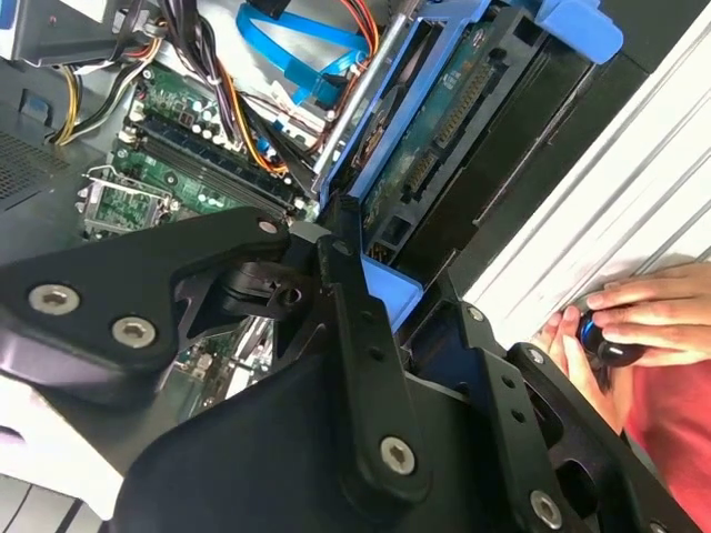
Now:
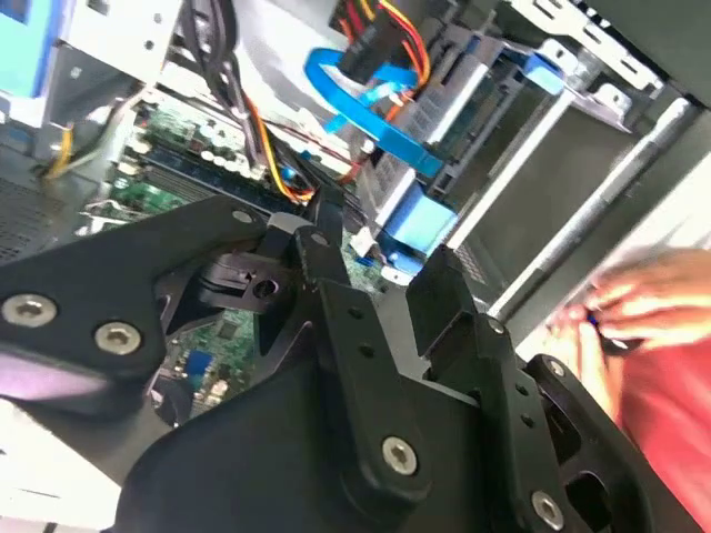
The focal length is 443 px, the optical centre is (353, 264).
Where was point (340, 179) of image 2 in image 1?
[308, 150]
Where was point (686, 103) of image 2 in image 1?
hidden
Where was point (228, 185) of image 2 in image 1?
[214, 157]
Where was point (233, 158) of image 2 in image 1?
[219, 132]
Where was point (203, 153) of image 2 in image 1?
[193, 127]
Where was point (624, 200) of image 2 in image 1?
[545, 148]
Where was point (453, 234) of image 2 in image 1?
hidden
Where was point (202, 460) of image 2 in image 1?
on the gripper
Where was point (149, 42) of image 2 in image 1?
out of view
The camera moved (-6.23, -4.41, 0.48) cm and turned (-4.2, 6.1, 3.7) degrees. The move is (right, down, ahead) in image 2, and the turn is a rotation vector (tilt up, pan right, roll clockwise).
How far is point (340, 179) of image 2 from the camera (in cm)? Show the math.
Same point in image 1: (308, 150)
Lens distortion: small
Corrected for the turn = (308, 150) rotated by (4.2, -6.1, -3.7) degrees = (249, 117)
Parallax in x = 249 - 340 = -91 px
Pixels from centre = 249 - 353 = -104 px
Depth = (focal length * move right - pixels from centre * move ahead) / parallax = (443 * (-6.23) - (-104) * 0.48) / (-91) = (-2759.89 - (-49.92)) / (-91) = -2709.97 / (-91) = 29.8 cm
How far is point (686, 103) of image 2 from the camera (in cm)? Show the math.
Same point in image 1: hidden, so can't triangulate
Depth ≈ 18.7 cm
